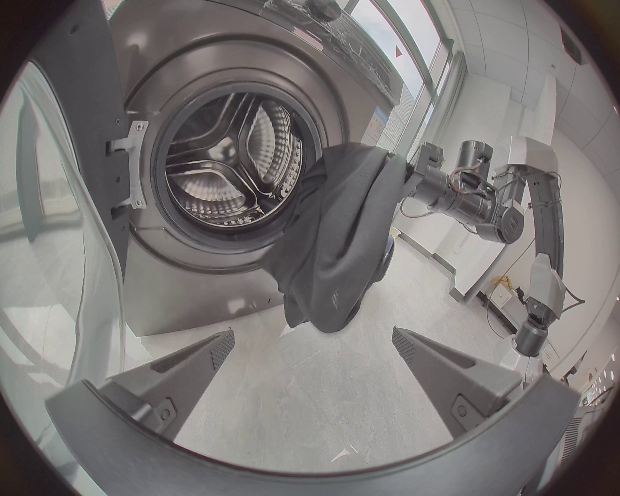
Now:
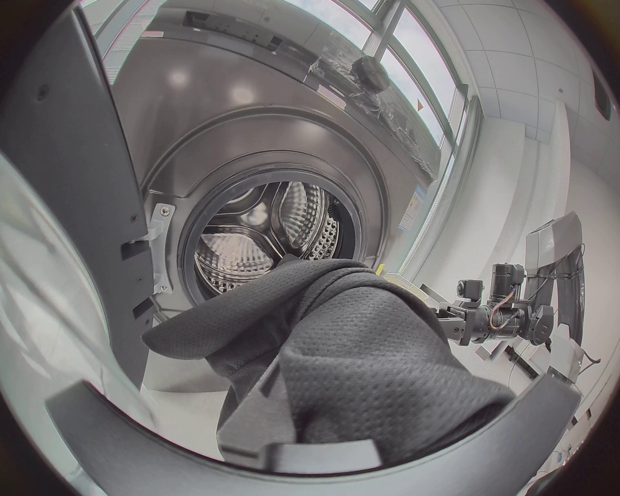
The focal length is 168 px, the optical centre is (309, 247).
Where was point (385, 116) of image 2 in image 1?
[337, 40]
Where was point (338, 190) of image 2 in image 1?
[295, 102]
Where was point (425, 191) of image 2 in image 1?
[385, 114]
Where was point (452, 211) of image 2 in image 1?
hidden
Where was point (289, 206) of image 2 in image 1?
[258, 141]
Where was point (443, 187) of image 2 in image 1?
[421, 133]
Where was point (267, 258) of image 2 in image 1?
[239, 193]
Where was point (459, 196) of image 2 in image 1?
[436, 145]
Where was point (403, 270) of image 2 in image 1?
hidden
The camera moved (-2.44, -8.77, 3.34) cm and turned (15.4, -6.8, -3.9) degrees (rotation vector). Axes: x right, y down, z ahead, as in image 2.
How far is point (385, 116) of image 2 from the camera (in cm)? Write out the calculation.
In image 1: (337, 40)
Lens distortion: too large to triangulate
Estimated depth ≈ 20.9 cm
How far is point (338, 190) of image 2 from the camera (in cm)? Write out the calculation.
In image 1: (295, 102)
Lens distortion: too large to triangulate
Estimated depth ≈ 25.1 cm
